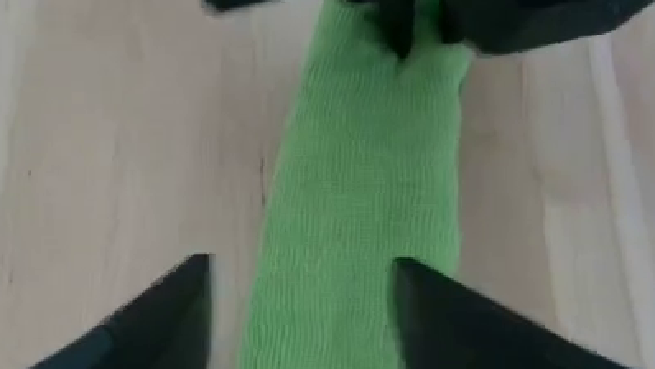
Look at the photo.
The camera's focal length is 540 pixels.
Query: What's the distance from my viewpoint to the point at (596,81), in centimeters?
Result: about 27.5 centimeters
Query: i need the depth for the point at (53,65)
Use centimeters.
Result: about 23.4 centimeters
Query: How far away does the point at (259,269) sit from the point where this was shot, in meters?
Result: about 0.214 meters
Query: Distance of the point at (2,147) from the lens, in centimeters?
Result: about 21.7 centimeters
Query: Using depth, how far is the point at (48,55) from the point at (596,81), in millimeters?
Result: about 260 millimeters
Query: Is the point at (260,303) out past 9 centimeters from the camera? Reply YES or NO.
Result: YES
